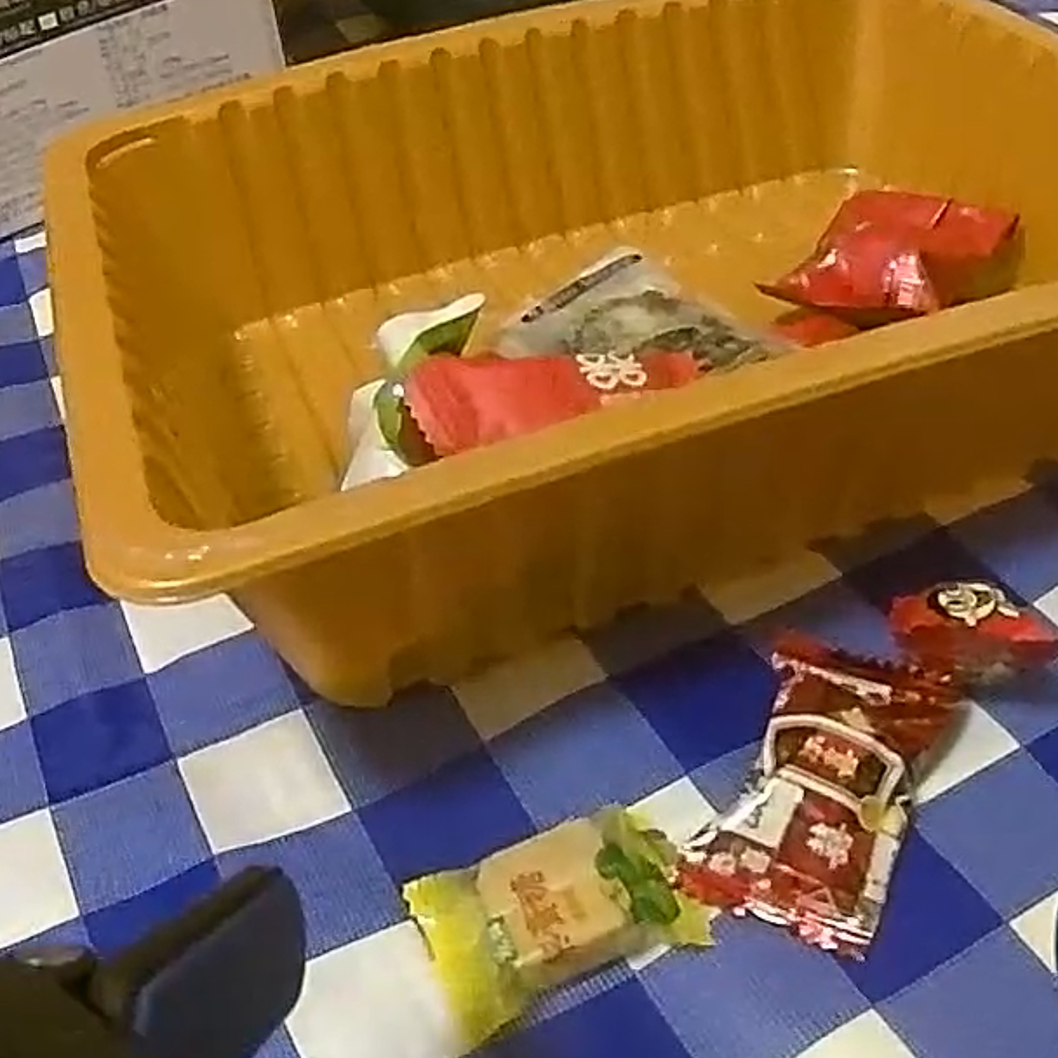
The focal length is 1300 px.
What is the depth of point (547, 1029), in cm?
19.3
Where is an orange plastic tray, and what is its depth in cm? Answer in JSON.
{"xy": [239, 241], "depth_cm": 33.7}
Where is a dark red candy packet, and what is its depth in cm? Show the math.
Pixel: (973, 634)
Endpoints: (899, 597), (1046, 665)
Size in pixels = sqrt((1046 - 899)^2 + (665 - 597)^2) = 162 px
Real size ≈ 3.0 cm
Distance from the camera = focal length * real size / size in pixels = 1300 * 3.0 / 162 = 24.1 cm
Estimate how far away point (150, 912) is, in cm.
20.8
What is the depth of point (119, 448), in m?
0.199
